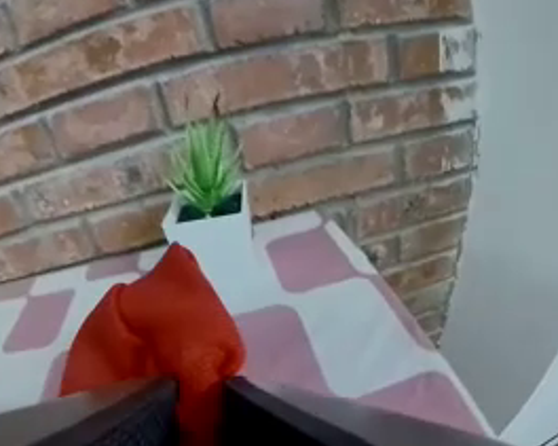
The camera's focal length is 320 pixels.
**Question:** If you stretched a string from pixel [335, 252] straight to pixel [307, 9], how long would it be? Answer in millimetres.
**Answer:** 227 millimetres

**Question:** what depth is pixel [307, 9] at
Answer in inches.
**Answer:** 10.8 inches

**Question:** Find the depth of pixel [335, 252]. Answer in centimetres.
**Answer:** 29.1 centimetres

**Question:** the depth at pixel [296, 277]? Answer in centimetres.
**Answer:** 27.0 centimetres

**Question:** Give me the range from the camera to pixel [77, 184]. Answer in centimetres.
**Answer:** 28.3 centimetres

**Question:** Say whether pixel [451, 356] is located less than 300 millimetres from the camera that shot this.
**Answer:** no

